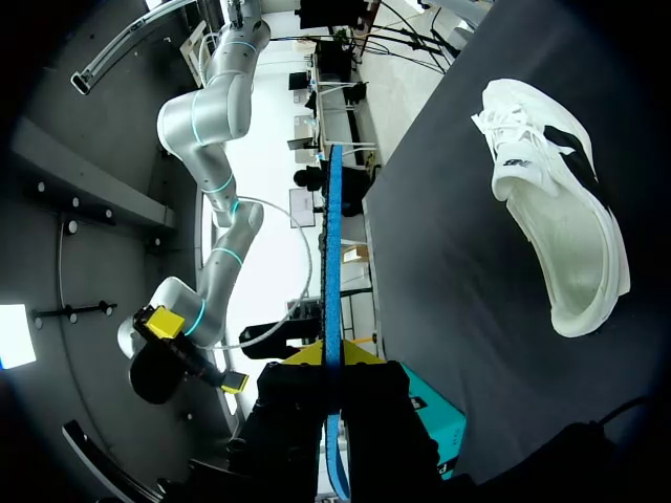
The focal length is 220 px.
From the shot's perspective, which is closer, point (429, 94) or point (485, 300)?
point (485, 300)

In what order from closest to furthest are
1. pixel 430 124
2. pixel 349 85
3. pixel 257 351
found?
pixel 430 124 → pixel 257 351 → pixel 349 85

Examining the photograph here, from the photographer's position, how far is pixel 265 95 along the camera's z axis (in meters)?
3.381

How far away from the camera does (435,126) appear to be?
0.372m

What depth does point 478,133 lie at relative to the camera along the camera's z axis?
0.852ft

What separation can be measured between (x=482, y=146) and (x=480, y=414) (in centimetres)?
47.5

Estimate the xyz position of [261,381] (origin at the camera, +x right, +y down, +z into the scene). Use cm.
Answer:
(-2.4, 4.2, 6.4)

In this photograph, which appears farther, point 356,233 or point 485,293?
point 356,233

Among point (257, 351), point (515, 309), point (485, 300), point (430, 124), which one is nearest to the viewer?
point (515, 309)

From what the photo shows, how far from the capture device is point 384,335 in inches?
34.14

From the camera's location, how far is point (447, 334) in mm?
419

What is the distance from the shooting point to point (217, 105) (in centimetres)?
27.3

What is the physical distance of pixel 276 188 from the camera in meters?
3.262

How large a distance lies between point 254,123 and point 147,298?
3.383 m

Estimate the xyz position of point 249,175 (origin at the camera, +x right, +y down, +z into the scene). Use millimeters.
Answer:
(-1372, -1321, 3238)

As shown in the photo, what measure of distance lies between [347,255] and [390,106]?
2.019 meters

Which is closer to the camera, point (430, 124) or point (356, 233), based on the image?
point (430, 124)

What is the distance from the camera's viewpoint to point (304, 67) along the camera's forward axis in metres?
3.418

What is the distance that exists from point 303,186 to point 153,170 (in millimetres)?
2413

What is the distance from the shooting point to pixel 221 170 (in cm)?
43.6

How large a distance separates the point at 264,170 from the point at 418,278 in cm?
336.3

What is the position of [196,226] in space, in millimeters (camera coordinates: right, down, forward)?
(-1959, -430, 2715)

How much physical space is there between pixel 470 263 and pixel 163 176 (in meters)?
3.860
